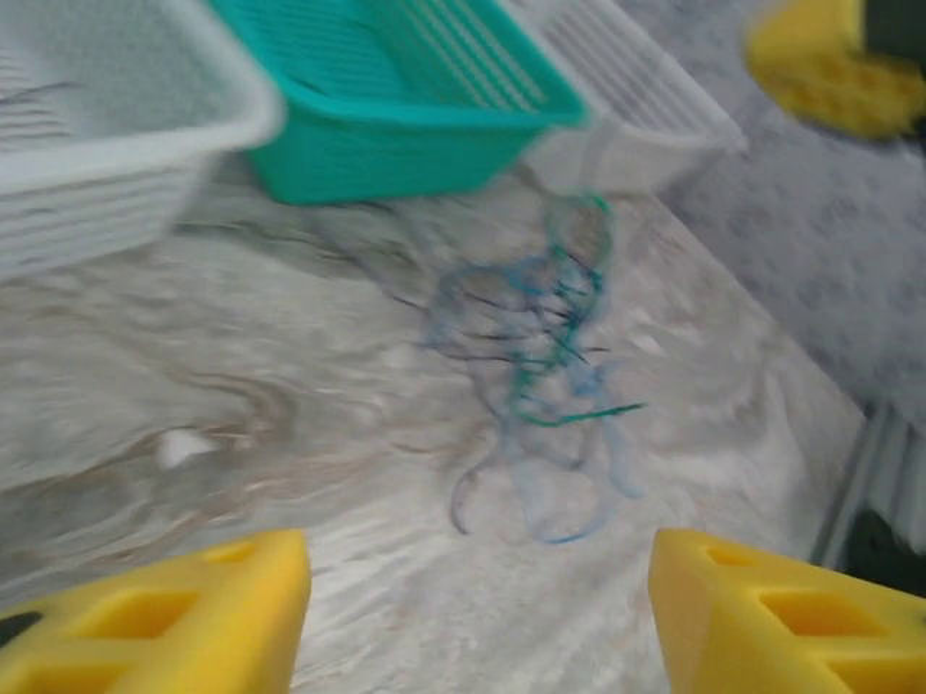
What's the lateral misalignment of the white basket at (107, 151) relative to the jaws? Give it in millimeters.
Left 134 millimetres

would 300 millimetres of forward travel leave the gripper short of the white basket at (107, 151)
No

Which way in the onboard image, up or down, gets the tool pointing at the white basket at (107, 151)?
Up

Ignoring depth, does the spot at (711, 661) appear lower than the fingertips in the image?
Yes

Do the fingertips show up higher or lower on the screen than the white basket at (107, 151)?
Lower

